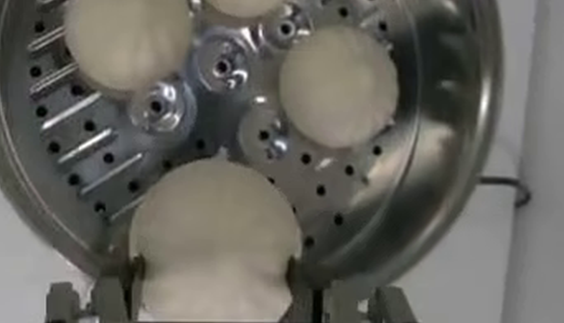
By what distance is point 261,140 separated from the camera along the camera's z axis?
1.197ft

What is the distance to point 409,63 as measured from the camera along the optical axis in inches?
15.39

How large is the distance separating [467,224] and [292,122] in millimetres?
286

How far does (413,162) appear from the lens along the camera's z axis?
0.378 meters

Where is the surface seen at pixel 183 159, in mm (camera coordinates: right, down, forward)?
(-64, -2, 346)

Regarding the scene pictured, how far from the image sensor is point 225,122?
1.168 feet

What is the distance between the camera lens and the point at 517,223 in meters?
0.595

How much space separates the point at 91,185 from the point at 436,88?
0.753ft

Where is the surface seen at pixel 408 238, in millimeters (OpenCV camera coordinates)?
(70, 43, 329)

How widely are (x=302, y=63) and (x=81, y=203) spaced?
161 millimetres

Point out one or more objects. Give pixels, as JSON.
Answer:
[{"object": "bun", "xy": [216, 244]}]

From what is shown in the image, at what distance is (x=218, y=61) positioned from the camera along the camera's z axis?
35.5 centimetres

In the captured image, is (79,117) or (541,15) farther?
(541,15)

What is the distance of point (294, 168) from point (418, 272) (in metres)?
0.239

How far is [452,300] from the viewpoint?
1.834 ft

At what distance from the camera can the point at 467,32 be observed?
34.6cm

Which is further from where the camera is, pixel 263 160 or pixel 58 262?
pixel 58 262

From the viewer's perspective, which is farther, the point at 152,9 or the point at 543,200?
the point at 543,200
